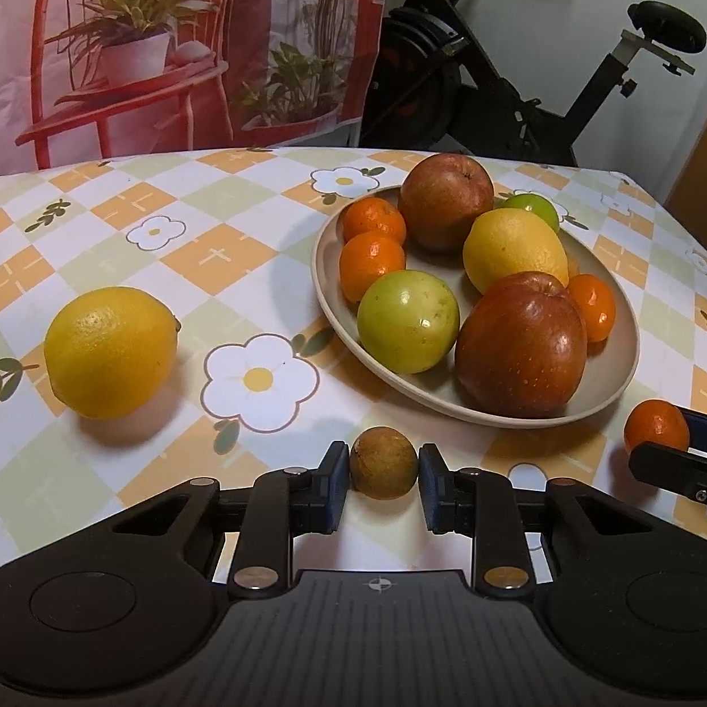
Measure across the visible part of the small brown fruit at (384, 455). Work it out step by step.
Physical span: about 2.6 cm
Edge pixels: (384, 426), (384, 500)
Span in the image = 500 - 426 = 74 px
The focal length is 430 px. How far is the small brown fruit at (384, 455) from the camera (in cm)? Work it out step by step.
Distance from the camera = focal length * physical span / span in the image = 430 * 2.6 / 74 = 15.1 cm
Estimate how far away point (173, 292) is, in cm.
22.1
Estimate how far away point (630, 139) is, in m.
1.039
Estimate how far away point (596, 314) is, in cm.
22.0
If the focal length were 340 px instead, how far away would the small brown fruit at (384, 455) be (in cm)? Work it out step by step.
Distance from the camera = focal length * physical span / span in the image = 340 * 2.6 / 74 = 11.9 cm
